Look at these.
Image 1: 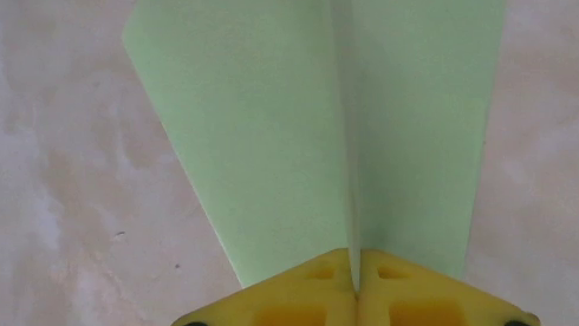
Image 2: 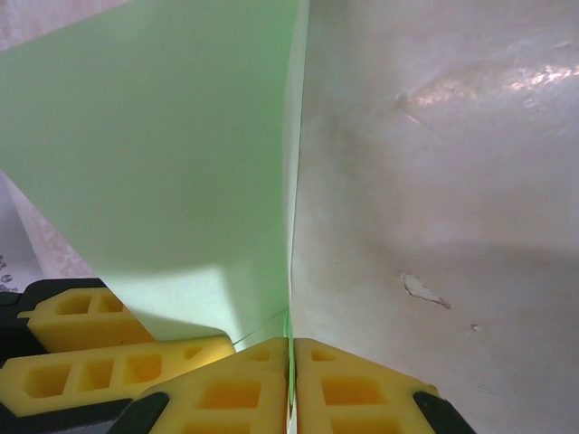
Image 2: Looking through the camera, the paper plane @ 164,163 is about 0.080 m away.
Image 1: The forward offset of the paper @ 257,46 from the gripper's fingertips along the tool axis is 0.046 m.
